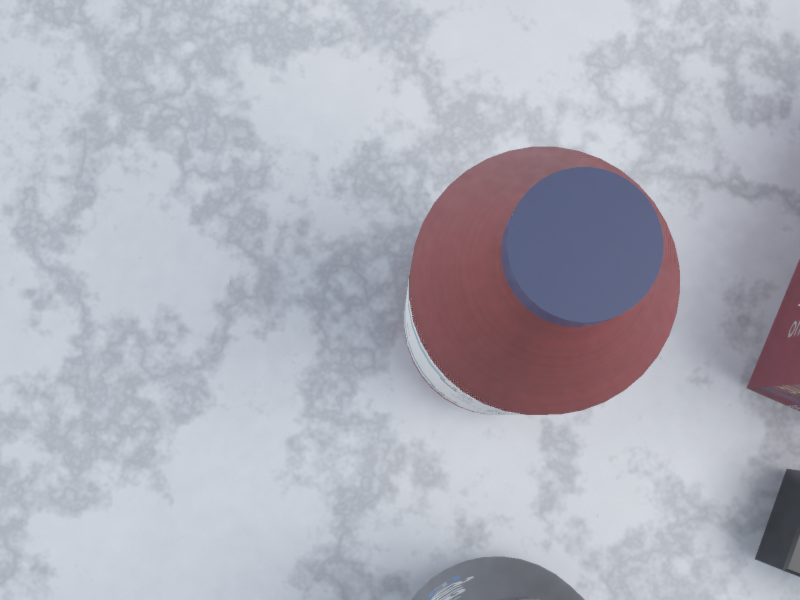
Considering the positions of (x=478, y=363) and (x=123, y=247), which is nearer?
(x=478, y=363)

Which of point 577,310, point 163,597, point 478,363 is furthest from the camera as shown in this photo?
point 163,597

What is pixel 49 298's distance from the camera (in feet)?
1.460

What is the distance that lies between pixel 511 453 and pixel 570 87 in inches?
5.24

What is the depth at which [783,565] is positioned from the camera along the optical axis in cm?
40.7

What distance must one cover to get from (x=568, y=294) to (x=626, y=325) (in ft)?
0.128

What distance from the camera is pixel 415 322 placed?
0.313m

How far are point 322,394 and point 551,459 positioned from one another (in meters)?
0.084

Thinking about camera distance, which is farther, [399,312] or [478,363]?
[399,312]

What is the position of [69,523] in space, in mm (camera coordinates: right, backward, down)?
(-115, -438, 78)

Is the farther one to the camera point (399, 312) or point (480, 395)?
point (399, 312)

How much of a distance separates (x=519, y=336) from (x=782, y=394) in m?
0.183

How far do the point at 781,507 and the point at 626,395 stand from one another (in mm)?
64

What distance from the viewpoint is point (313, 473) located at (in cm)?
44.0

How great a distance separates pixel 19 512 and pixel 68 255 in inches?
3.60

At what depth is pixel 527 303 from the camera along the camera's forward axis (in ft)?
0.806

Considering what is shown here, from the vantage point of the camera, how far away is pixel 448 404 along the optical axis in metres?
0.443

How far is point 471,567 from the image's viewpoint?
0.413 meters

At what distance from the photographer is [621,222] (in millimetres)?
240

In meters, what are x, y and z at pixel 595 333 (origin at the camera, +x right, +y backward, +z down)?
(0.042, -0.267, 0.007)

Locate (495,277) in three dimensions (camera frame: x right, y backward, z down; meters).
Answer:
(0.020, -0.266, -0.005)

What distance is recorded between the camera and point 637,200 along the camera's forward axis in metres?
0.241

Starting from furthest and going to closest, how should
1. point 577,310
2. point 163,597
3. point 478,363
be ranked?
point 163,597, point 478,363, point 577,310
